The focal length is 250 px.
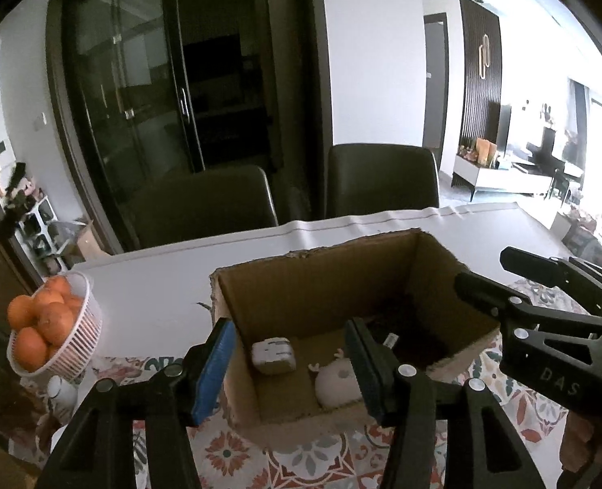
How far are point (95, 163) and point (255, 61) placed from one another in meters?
1.14

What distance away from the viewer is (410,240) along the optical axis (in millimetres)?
264

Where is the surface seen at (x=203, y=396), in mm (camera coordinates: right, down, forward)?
(-31, 49, 65)

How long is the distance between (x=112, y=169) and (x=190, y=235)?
45.79 inches

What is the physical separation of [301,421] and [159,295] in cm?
38.3

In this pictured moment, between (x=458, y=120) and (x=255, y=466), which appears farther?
(x=458, y=120)

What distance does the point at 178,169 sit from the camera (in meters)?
1.30

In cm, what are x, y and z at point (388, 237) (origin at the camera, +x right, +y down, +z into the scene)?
(9.2, -0.8, 25.3)

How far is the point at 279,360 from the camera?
248 mm

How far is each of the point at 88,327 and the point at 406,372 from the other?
45.2 centimetres

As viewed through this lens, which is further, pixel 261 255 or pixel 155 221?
pixel 155 221

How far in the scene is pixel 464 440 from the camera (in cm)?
4.4

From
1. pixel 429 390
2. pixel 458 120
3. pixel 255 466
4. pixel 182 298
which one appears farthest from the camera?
pixel 458 120

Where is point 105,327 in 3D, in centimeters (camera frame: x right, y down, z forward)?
(-35.8, 14.6, 33.5)

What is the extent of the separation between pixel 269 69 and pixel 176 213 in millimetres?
1112

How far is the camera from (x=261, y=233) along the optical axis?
531mm

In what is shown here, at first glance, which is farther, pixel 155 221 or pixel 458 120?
pixel 458 120

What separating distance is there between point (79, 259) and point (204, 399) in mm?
1751

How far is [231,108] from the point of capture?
1.24 m

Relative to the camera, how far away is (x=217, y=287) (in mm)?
210

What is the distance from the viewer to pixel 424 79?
109.9 cm

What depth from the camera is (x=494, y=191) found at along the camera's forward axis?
2101 mm

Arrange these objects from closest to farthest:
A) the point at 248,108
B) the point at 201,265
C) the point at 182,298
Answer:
the point at 182,298, the point at 201,265, the point at 248,108
